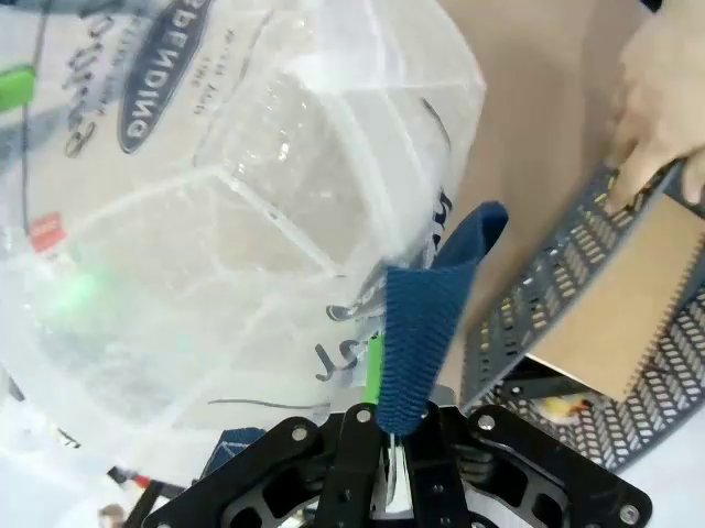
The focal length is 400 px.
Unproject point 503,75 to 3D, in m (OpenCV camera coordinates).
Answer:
(0.133, -0.172, 0.305)

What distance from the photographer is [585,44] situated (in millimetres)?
271

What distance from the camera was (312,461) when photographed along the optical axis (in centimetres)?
9.4

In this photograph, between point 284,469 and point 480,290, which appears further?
point 480,290

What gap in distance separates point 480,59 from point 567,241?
0.176m

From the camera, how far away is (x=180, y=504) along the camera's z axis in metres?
0.075

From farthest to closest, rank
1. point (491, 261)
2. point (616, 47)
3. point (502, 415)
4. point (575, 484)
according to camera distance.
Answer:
point (491, 261) → point (616, 47) → point (502, 415) → point (575, 484)

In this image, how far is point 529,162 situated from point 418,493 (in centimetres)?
33.3

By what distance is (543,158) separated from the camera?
33.0 cm

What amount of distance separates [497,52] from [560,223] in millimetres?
171

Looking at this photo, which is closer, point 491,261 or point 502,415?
point 502,415

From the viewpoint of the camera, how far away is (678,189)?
0.294 m

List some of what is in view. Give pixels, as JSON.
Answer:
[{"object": "small red tag", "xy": [43, 234]}]

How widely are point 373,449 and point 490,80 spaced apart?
326 millimetres

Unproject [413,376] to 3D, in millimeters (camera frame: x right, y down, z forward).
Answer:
(15, 27, 99)

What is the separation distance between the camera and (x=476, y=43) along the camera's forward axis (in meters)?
0.297

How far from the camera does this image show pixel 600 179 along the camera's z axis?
305mm

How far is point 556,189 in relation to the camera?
33.9 centimetres
